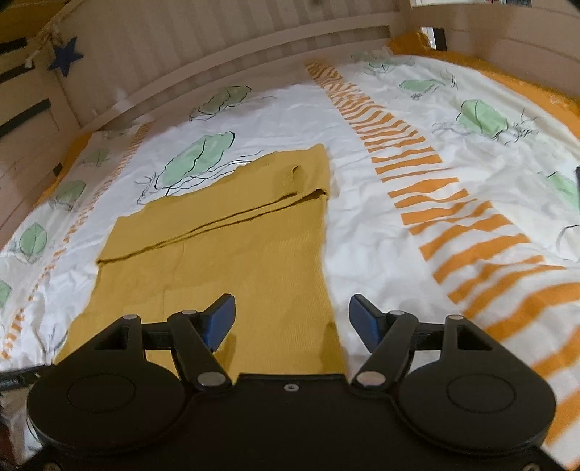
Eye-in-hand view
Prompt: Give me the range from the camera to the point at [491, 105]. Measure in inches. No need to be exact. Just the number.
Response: 15

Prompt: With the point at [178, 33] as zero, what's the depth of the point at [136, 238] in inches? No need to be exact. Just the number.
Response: -21

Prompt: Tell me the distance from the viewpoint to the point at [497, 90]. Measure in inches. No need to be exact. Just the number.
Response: 16

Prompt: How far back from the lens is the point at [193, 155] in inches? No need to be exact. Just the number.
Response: 26

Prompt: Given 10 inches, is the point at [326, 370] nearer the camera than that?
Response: Yes

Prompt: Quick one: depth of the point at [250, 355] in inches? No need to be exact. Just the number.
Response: 8

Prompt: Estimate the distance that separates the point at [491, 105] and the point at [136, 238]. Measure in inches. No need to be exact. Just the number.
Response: 29

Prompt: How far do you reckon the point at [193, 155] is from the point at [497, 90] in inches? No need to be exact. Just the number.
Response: 30

